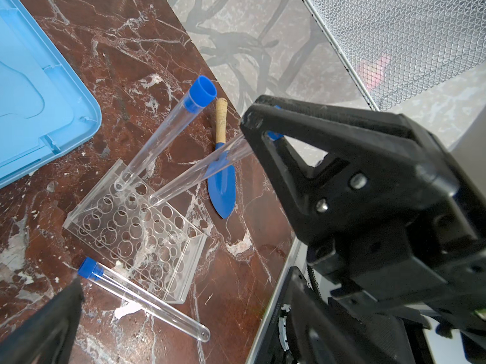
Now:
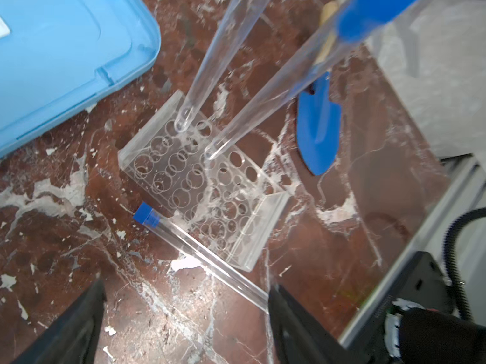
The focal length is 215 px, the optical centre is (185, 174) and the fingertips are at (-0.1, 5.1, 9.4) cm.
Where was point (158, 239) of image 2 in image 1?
[102, 290]
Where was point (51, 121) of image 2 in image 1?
out of view
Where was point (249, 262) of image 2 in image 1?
[182, 295]
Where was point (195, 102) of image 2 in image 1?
[136, 168]
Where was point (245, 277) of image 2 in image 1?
[179, 311]
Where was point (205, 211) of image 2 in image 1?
[143, 257]
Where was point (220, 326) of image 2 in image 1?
[161, 363]
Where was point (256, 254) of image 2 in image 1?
[187, 289]
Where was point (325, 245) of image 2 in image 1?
[235, 272]
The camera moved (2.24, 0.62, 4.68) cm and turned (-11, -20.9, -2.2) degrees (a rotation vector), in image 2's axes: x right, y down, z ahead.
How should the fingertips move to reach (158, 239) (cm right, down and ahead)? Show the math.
In image 1: (102, 290)
Lens distortion: small
Corrected for the turn = (102, 290) rotated by (11, 20.9, 2.2) degrees = (184, 234)
Shift in x = 184 - 158 = 26 px
Pixels from centre = 184 - 185 = -1 px
Depth = (focal length * move right - pixels from centre * move ahead) / shift = (215 * 2.24 - (-1) * 4.68) / 26 = (481.6 - (-4.68)) / 26 = 486.28 / 26 = 18.7 cm
Right of the camera ~ -2.3 cm
Down from the camera ~ 5.3 cm
Offset = (right, down, depth) - fingertips = (-2.3, 5.3, 18.7) - (-0.1, 5.1, 9.4) = (-2.2, 0.2, 9.3) cm
Between the fingers? no
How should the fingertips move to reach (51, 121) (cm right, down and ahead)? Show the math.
In image 1: out of view, so can't triangulate
Estimated depth ~ 17.0 cm
Right of the camera ~ -10.6 cm
Down from the camera ~ -4.0 cm
Offset = (right, down, depth) - fingertips = (-10.6, -4.0, 17.0) - (-0.1, 5.1, 9.4) = (-10.5, -9.1, 7.6) cm
Between the fingers? no
